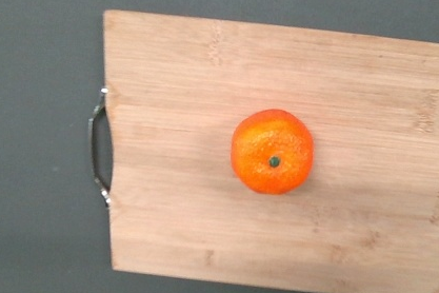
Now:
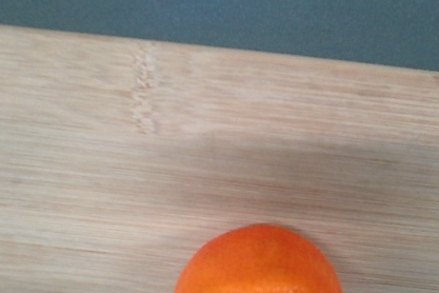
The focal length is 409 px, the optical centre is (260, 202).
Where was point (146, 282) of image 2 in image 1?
[210, 148]
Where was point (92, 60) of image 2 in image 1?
[190, 29]
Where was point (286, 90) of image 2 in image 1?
[283, 42]
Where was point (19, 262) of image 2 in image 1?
[143, 138]
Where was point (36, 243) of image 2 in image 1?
[153, 126]
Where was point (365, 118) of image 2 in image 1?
[321, 56]
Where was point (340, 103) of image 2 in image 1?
[308, 49]
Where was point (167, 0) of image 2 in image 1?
[226, 0]
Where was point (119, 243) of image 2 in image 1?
[197, 125]
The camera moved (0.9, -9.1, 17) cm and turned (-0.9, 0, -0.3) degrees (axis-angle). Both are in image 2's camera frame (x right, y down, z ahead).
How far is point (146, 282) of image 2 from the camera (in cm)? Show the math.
In image 1: (210, 148)
Lens distortion: small
With the camera's turn undone = (210, 148) rotated by (0.9, 0, 0.3) degrees = (210, 141)
Parallax in y = 141 - 282 = -141 px
Pixels from centre = 141 - 202 = -61 px
Depth = (focal length · move down - pixels from centre · move ahead) / parallax = (409 · (-9.1) - (-61) · 17) / (-141) = (-3721.9 - (-1037)) / (-141) = -2684.9 / (-141) = 19.0 cm
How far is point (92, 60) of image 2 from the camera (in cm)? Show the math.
In image 1: (190, 29)
Lens distortion: small
With the camera's turn undone = (190, 29) rotated by (0.9, 0, 0.3) degrees = (190, 21)
Parallax in x = 190 - 92 = 98 px
Pixels from centre = 190 - 260 = -70 px
Depth = (focal length · move right - pixels from centre · move ahead) / parallax = (409 · 0.9 - (-70) · 17) / 98 = (368.1 - (-1190)) / 98 = 1558.1 / 98 = 15.9 cm
